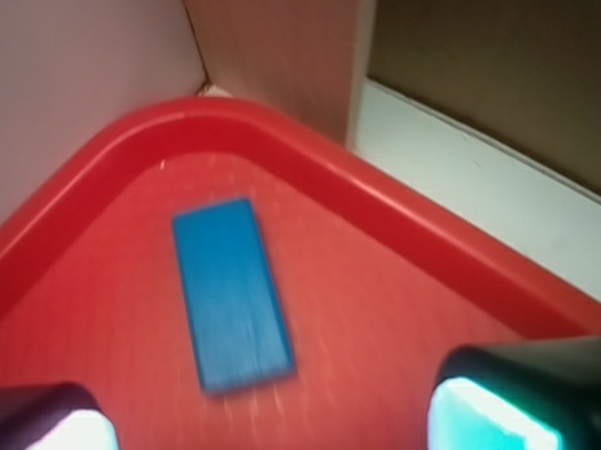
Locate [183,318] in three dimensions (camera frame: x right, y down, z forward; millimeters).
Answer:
(-42, 34, 150)

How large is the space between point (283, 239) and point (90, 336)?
7.9 centimetres

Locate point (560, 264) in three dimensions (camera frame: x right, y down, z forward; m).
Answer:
(0.098, 0.015, 0.161)

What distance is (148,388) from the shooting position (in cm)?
13.9

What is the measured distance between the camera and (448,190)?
0.578 feet

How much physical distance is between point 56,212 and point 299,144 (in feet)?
0.324

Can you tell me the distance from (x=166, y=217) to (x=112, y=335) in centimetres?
5.0

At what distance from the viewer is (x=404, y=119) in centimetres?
19.2

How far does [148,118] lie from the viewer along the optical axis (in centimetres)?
17.5

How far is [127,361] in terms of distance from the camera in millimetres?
143

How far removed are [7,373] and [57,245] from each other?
52mm

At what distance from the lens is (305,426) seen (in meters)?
0.133

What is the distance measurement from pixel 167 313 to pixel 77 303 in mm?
37

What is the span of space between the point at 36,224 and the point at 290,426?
0.394 ft

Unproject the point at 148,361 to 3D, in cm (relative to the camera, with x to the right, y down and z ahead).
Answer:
(-5.2, 4.7, 14.3)

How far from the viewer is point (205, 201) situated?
0.559 ft

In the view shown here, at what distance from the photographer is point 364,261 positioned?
0.515ft

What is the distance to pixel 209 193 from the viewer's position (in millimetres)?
172
